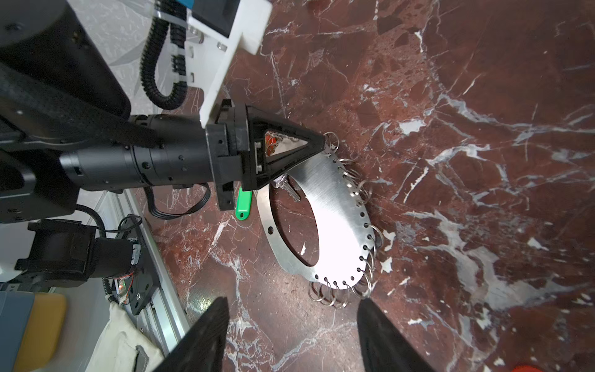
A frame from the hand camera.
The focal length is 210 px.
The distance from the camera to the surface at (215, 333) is 3.0 in.
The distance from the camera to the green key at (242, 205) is 11.1 in.
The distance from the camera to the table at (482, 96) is 6.9 in.
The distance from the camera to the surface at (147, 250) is 15.0 in.
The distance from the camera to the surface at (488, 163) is 6.4 in.
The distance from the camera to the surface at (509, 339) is 5.3 in.
